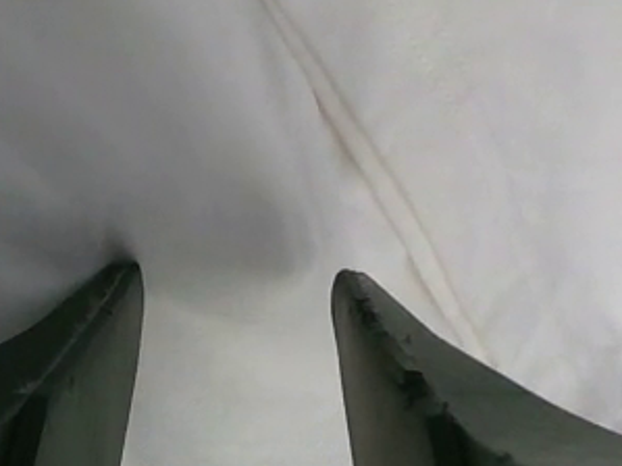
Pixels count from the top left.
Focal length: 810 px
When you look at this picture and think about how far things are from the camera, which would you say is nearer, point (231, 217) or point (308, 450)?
Point (231, 217)
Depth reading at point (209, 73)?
144 millimeters
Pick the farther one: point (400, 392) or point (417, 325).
Point (417, 325)
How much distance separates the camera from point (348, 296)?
128 millimeters
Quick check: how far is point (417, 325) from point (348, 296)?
18 millimeters
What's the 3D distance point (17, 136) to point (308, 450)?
105 millimeters
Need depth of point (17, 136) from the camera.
129 millimeters
